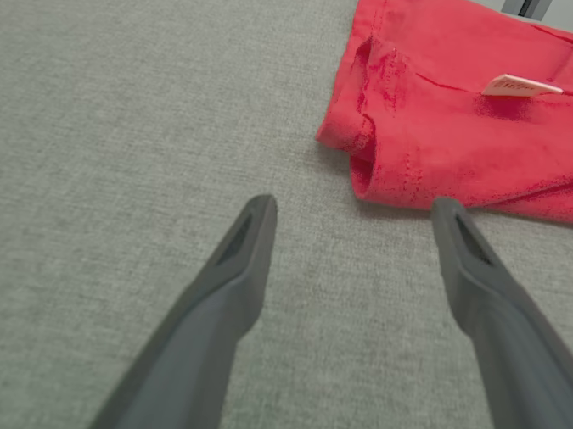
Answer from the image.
<question>Can you tell how far the spot at (183, 118) is from the camera?</question>
<answer>7.1 inches</answer>
<question>At what distance from the camera does the spot at (75, 389) appear?</question>
<answer>4.6 inches</answer>
<question>From the camera's point of view, is the spot at (258, 346) or the spot at (505, 363) farther away?</question>
<answer>The spot at (258, 346)</answer>
<question>In terms of distance from the camera, does the spot at (306, 239) exceed the spot at (451, 120)? Reply YES or NO.</question>
<answer>NO</answer>
<question>I'm wondering how far the spot at (75, 389) is from the spot at (258, 346).</question>
<answer>1.8 inches</answer>
